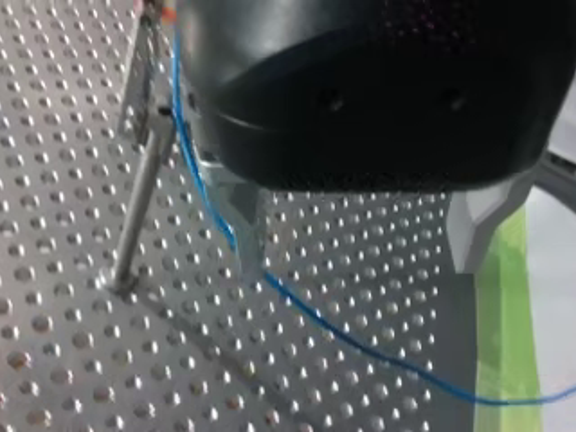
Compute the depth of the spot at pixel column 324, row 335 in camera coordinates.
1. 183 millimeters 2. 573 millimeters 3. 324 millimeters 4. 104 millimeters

3

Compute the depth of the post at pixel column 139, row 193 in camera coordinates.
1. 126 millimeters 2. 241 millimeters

2

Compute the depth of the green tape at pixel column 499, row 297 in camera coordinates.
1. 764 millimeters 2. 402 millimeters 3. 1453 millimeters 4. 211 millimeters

2

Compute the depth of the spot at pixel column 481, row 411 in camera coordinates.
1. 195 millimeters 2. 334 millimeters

2

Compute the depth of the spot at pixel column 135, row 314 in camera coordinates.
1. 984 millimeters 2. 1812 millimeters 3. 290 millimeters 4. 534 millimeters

3

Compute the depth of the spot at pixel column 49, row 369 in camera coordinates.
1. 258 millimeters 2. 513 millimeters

1

